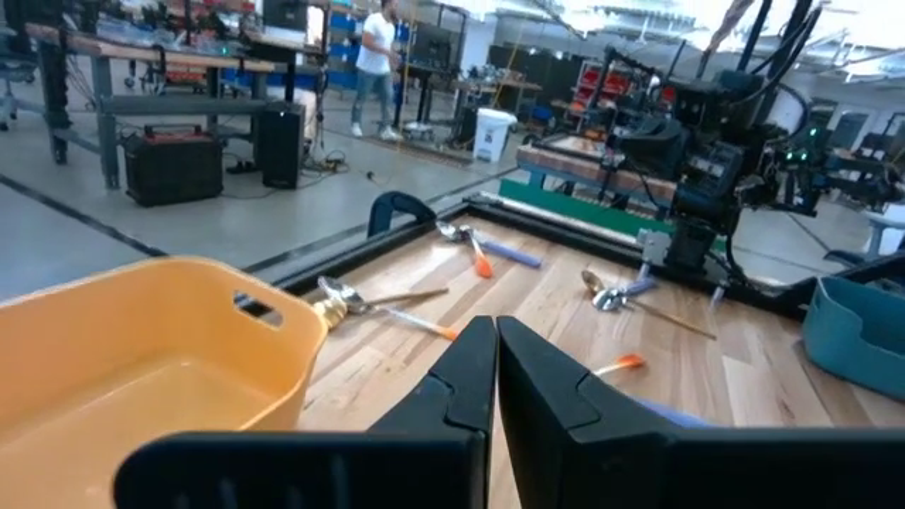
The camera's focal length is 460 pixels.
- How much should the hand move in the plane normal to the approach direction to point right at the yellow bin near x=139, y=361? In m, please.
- 0.227 m left, 0.116 m down.
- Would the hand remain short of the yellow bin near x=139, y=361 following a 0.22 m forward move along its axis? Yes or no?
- No.
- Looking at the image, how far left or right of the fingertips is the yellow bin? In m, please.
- 0.227 m left.
